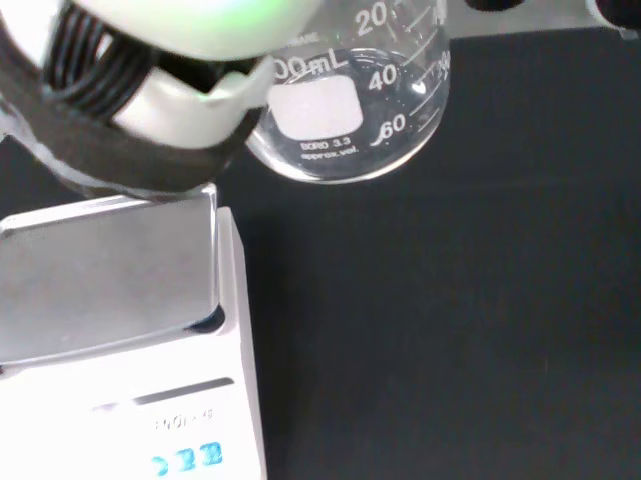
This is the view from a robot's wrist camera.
- Less than 90 centimeters between the lens and the surface at (233, 460)? Write 1 for yes and 0 for no.
= 1
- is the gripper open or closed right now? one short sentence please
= it's hard to tell, since only part of the gripper is in view at the top left.
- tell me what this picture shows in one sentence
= a glass beaker with white markings is next to part of a white and black gripper, above a black surface with a white digital scale on the left.
- is the surface at (112, 249) nearer to camera compared to the balance at pixel (121, 331)
Write 1 for yes and 0 for no.
= 0
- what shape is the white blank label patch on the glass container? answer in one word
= rectangular
